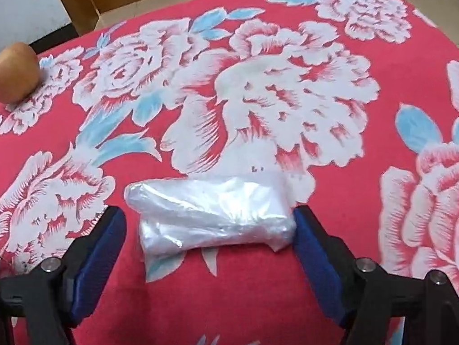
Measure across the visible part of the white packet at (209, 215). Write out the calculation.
True size ~ 3.1 cm
Edges: (207, 176), (212, 246)
Size in pixels = sqrt((212 - 207)**2 + (246 - 176)**2) = 70 px
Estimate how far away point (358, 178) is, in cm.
12.8
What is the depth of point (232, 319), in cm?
10.2
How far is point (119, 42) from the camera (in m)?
0.278
